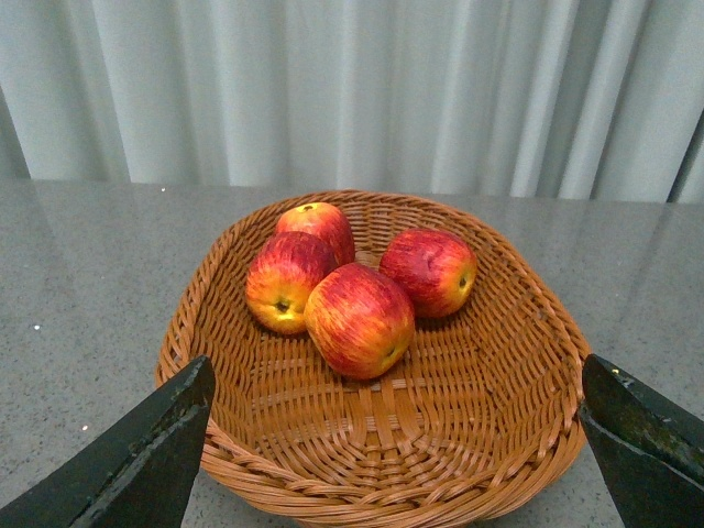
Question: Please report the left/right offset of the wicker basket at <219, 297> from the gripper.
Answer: left by 10.2 cm

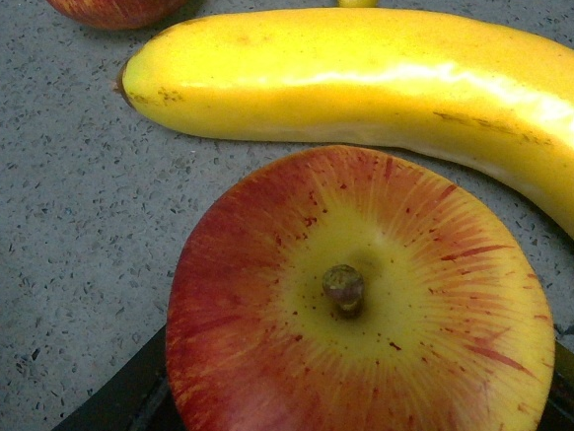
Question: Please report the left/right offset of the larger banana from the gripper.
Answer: right by 1.4 cm

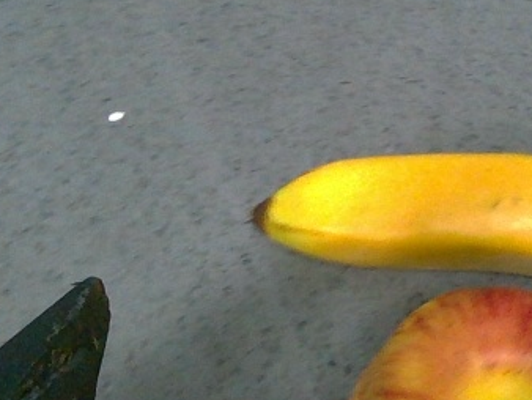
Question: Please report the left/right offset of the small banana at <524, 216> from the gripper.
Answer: right by 5.8 cm

